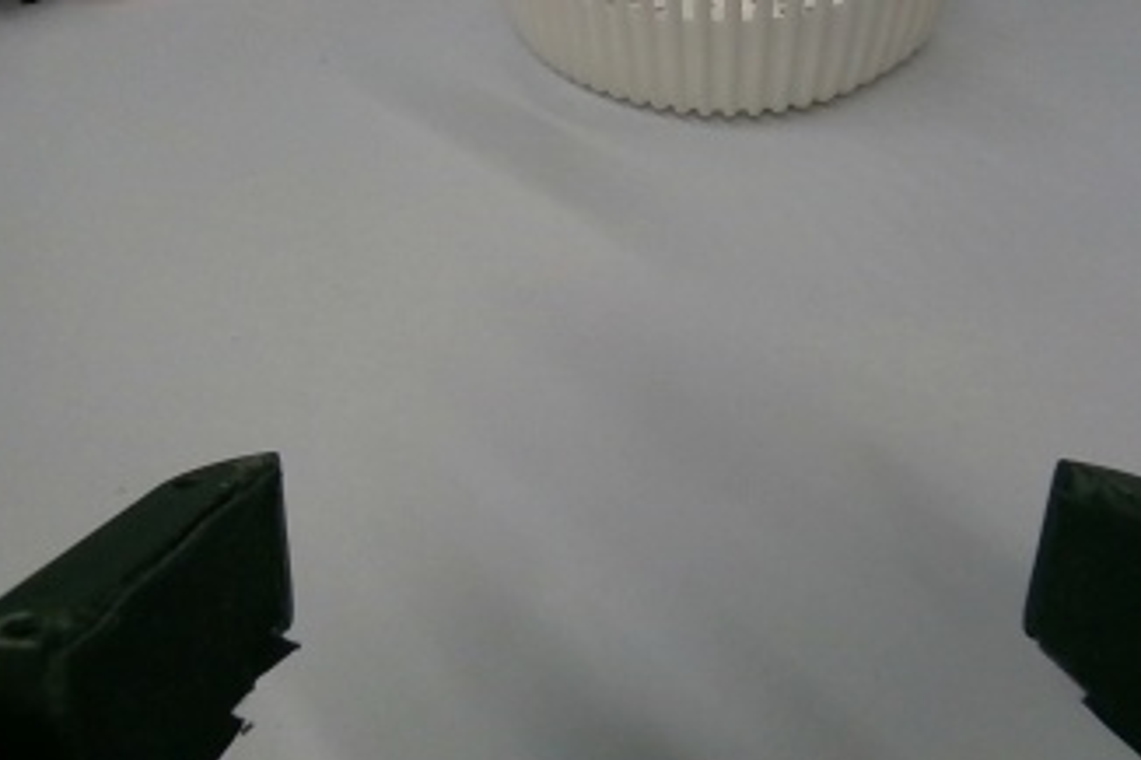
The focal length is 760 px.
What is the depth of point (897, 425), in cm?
15.8
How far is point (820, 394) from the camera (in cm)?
16.6
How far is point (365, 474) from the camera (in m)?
0.170
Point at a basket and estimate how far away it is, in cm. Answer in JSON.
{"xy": [733, 54], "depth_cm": 20.7}
